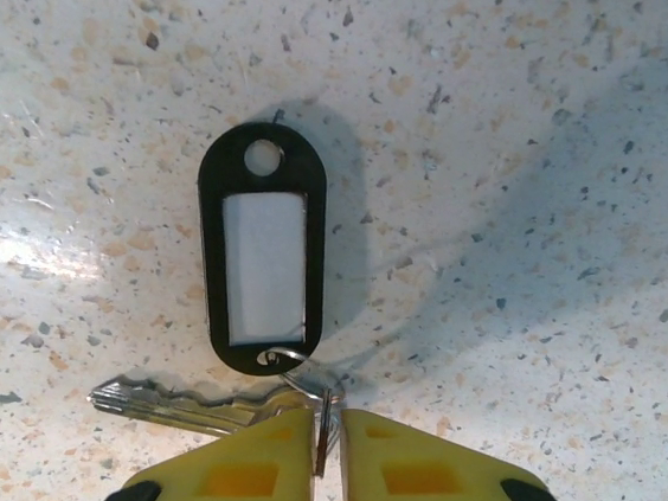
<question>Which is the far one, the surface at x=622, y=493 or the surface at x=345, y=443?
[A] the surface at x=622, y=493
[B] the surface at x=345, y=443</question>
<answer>A</answer>
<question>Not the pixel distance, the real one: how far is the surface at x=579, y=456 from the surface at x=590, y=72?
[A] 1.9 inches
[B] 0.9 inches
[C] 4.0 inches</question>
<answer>C</answer>
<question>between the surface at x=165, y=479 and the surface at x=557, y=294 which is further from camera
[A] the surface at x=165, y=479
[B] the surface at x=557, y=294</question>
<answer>B</answer>
